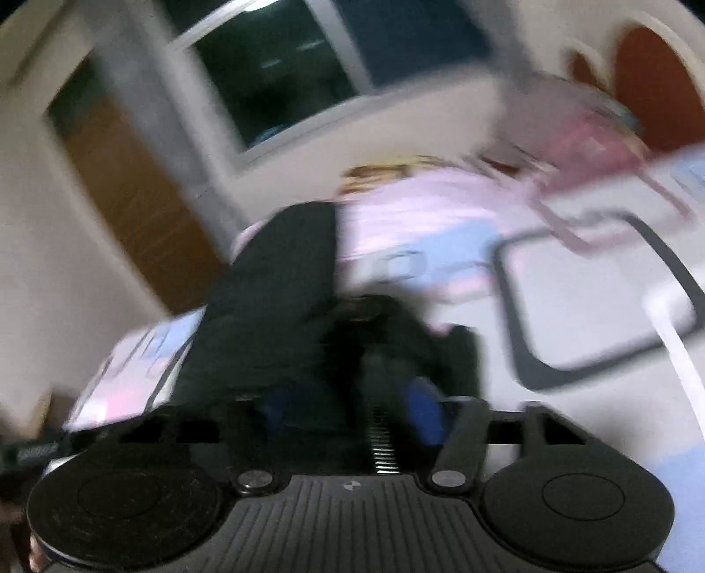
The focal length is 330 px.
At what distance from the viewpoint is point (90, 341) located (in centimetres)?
169.0

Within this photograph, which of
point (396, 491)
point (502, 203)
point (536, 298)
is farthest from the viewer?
point (502, 203)

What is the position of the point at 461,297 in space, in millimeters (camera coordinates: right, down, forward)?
(126, -13, 381)

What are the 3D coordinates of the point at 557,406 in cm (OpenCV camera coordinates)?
(16.8, 8.2, 22.9)

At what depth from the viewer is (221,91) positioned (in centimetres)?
143.7

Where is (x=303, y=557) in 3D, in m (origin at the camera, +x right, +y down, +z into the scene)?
(-0.008, 0.038, 0.039)

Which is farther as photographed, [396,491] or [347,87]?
[347,87]

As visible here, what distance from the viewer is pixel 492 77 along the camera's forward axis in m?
1.30

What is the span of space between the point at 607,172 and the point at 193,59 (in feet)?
6.81

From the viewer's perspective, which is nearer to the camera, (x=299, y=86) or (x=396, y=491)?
(x=396, y=491)

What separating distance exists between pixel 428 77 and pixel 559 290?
1575mm

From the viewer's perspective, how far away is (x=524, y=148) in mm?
1069

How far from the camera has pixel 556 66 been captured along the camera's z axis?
1.14m

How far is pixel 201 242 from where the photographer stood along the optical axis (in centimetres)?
189.3

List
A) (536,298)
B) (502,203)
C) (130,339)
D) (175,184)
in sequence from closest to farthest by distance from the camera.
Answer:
(536,298)
(502,203)
(130,339)
(175,184)

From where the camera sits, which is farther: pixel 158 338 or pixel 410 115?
pixel 410 115

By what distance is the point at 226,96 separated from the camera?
4.781ft

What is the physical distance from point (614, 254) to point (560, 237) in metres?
0.09

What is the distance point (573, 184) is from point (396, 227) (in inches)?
29.69

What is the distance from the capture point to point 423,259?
0.49 metres

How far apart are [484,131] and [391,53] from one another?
647mm

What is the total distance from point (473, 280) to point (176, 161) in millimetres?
1759

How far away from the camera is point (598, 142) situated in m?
0.84
